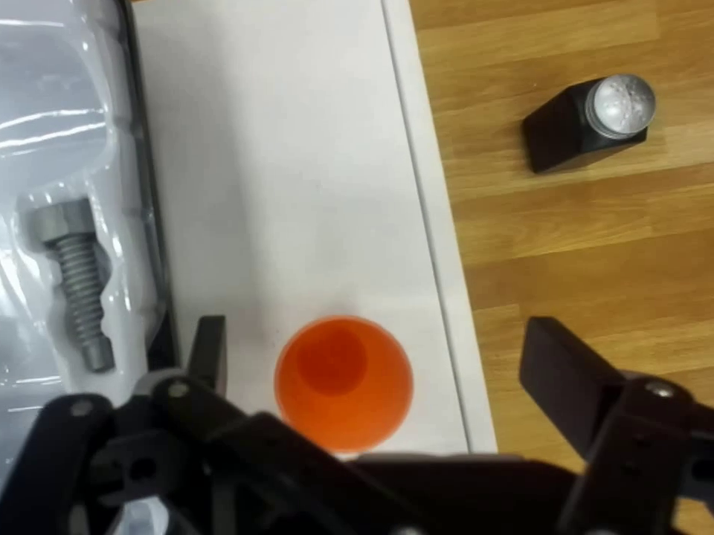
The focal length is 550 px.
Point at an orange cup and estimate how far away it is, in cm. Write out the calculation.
Location: (343, 372)
Opposite edges: (287, 342), (400, 422)
Size in pixels = sqrt((400 - 287)^2 + (422 - 342)^2) = 138 px
Real size: about 5.1 cm
Distance from the camera = focal length * real size / size in pixels = 550 * 5.1 / 138 = 20.3 cm
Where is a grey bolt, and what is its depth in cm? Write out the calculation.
Location: (65, 231)
Opposite edges: (59, 203), (89, 369)
Size in pixels = sqrt((89 - 59)^2 + (369 - 203)^2) = 169 px
Real size: about 5.3 cm
Distance from the camera = focal length * real size / size in pixels = 550 * 5.3 / 169 = 17.2 cm
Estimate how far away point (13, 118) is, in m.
0.20
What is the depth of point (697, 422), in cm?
10.9
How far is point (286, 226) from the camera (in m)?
0.22
